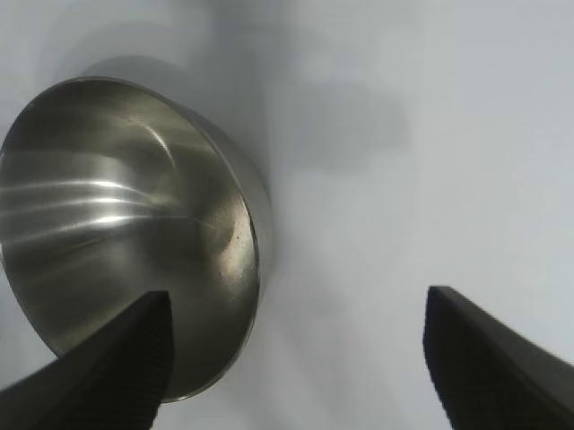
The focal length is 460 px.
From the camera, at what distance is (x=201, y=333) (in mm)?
340

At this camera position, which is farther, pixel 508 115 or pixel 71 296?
pixel 71 296

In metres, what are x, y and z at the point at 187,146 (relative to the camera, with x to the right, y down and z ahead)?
(-0.078, -0.045, 0.353)

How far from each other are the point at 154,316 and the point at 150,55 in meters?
0.302

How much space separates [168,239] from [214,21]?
172mm

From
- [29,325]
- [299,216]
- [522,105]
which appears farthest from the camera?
[29,325]

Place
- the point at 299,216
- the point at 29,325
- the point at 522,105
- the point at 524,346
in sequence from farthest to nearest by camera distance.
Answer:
1. the point at 29,325
2. the point at 299,216
3. the point at 522,105
4. the point at 524,346

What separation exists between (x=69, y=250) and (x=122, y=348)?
298 millimetres

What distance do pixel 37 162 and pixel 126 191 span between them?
0.069 meters

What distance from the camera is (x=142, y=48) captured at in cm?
36.3

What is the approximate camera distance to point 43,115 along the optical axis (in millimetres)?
303

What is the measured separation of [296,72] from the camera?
323 millimetres

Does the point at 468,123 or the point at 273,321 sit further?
the point at 273,321

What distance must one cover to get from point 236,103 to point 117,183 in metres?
0.119

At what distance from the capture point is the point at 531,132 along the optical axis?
28.0 cm

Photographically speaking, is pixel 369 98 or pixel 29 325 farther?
pixel 29 325

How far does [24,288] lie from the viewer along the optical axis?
1.083 feet

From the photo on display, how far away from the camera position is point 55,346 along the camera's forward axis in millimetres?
324

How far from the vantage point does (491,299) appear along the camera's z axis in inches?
11.83

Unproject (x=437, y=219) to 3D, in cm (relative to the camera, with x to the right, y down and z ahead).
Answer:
(9.7, 0.9, 30.5)

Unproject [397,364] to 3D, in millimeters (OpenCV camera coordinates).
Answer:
(76, 113, 327)

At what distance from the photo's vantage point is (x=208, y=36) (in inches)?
13.46
